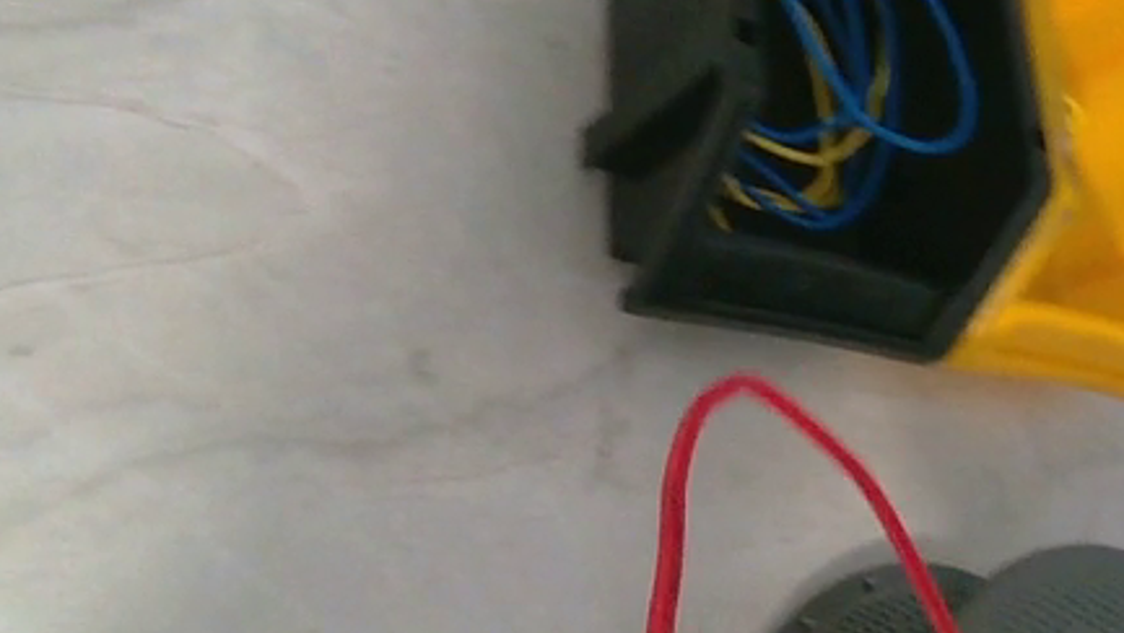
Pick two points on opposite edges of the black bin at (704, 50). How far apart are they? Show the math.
Actual size ~ 12.8 cm
Edge pixels: (611, 36), (1024, 36)
Size in the image = 1024 - 611 = 413 px
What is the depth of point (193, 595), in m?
0.221
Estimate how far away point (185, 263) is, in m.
0.238
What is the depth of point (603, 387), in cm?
29.2
